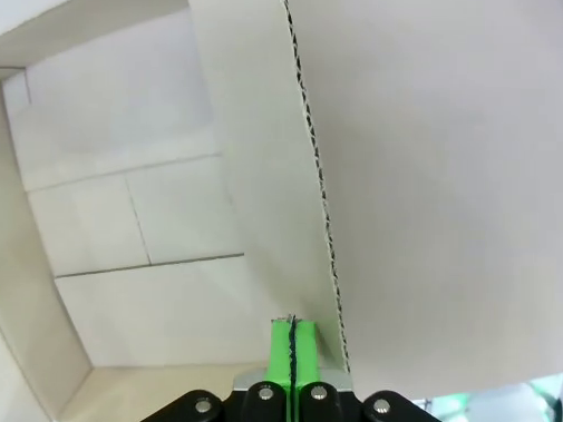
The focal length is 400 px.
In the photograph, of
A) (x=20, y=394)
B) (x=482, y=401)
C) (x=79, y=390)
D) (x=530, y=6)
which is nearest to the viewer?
(x=530, y=6)

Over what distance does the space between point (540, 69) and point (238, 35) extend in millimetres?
257

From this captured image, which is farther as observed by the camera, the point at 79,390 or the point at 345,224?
the point at 79,390

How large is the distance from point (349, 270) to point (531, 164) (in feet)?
0.62

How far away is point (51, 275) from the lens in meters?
0.39

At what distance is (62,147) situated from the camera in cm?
34.4

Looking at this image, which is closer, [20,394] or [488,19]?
[488,19]

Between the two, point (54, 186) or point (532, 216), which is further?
point (54, 186)

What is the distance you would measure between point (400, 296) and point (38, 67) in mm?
406

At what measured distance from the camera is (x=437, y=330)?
361 millimetres

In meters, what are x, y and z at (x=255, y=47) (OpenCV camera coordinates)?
(-0.013, -0.083, 0.193)

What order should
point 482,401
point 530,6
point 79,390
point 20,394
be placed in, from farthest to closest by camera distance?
point 482,401 → point 79,390 → point 20,394 → point 530,6

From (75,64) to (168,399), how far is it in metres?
0.33

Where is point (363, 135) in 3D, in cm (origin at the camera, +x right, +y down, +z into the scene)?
(6.6, -6.1, 31.6)

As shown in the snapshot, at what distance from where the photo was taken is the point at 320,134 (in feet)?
1.05

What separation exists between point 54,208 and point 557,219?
488 millimetres

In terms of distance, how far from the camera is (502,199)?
12.51 inches

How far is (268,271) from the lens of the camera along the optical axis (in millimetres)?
221

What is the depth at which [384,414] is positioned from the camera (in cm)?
9.1

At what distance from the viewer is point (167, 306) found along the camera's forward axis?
0.38 metres

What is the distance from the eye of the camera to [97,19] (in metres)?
0.27

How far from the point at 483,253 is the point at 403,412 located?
28.5 centimetres

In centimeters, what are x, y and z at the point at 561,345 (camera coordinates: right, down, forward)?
(30.9, 14.2, 35.2)
